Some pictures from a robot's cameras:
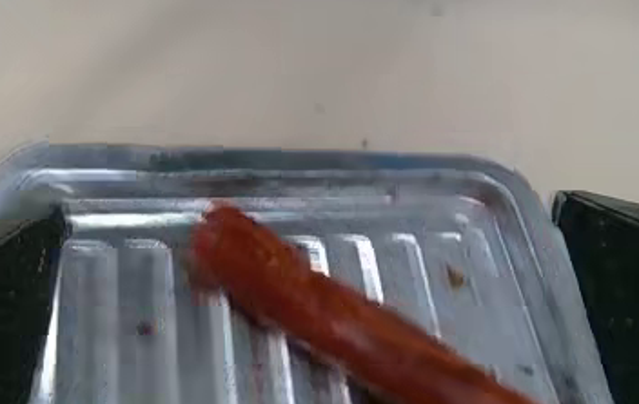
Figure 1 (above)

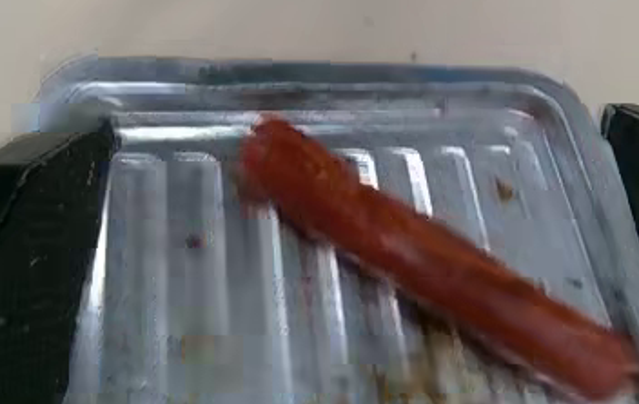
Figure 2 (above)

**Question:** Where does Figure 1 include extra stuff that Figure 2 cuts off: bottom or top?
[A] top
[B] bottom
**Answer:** [A]

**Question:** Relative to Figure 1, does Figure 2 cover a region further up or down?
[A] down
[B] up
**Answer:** [A]

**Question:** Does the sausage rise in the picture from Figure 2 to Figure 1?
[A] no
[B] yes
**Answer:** [A]

